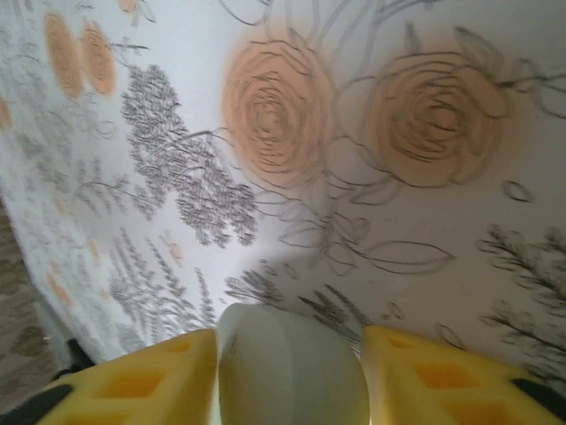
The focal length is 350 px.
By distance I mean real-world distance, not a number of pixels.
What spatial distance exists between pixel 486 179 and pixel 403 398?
0.044 meters

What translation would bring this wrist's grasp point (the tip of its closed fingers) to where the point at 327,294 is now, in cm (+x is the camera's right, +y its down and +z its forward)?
(1.1, -1.2, 0.8)

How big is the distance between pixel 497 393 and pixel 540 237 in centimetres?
2.8

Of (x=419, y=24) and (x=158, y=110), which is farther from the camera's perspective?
(x=158, y=110)

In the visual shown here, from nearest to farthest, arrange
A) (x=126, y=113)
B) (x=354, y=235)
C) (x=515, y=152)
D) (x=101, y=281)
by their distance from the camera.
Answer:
(x=515, y=152)
(x=354, y=235)
(x=126, y=113)
(x=101, y=281)

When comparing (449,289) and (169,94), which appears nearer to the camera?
(449,289)

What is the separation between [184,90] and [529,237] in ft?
0.345

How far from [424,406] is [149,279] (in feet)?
0.555

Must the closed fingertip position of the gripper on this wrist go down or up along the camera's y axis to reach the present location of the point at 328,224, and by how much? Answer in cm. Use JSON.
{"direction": "up", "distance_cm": 3.2}

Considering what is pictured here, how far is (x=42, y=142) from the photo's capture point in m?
0.250

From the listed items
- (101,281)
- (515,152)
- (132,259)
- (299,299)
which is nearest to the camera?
(515,152)

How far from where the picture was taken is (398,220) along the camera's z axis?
0.078 m

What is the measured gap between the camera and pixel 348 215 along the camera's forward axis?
87mm

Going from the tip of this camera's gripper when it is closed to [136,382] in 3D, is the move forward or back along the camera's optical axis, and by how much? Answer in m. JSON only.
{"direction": "back", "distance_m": 0.022}

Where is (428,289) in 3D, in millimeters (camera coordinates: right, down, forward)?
(33, 18, 78)

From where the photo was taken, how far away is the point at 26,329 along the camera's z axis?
608 millimetres

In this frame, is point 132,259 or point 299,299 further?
point 132,259

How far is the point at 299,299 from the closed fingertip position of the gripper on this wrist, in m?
0.019

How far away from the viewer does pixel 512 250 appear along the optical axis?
6.4cm

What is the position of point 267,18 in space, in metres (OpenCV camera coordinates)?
(-0.004, -0.047, 0.084)

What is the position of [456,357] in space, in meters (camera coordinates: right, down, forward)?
(0.036, 0.030, 0.072)

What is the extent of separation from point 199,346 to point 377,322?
46mm

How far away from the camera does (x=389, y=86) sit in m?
0.070

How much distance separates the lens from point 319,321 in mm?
107

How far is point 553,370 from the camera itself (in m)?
0.066

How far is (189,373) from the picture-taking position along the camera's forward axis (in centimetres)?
7.0

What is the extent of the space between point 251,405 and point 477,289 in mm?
64
